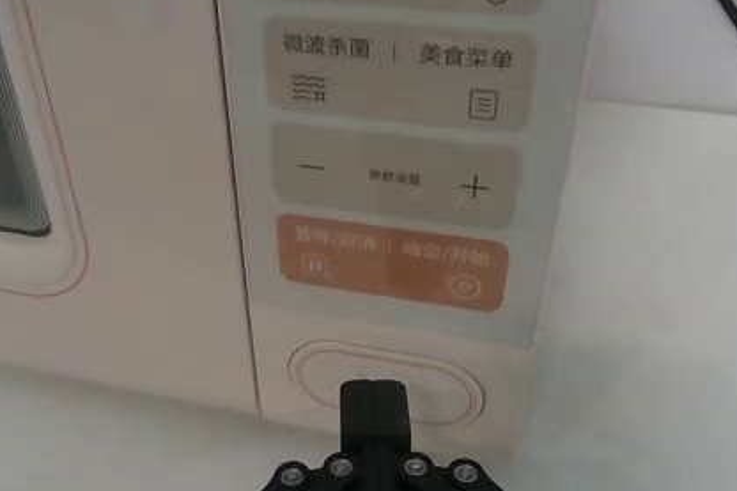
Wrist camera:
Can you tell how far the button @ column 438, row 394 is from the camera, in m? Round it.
Approximately 0.20 m.
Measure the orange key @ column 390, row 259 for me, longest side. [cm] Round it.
I make the orange key @ column 390, row 259 about 6 cm.
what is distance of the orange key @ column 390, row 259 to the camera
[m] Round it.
I'd say 0.18 m.
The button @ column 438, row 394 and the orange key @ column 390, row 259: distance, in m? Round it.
Somewhere around 0.05 m.
